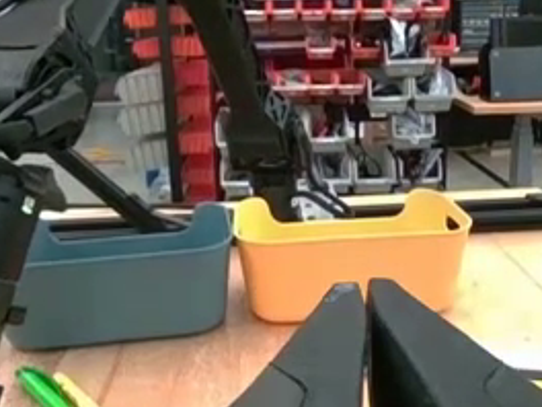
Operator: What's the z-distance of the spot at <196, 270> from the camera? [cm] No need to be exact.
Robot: Estimated at 53 cm.
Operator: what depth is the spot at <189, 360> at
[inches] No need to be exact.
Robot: Approximately 20 in.
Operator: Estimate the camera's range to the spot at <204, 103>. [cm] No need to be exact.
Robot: 282 cm.
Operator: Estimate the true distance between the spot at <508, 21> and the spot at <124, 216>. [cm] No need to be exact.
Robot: Approximately 205 cm.
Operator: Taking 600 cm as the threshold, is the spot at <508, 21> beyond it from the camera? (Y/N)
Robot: N
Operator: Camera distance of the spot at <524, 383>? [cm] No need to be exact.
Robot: About 7 cm.
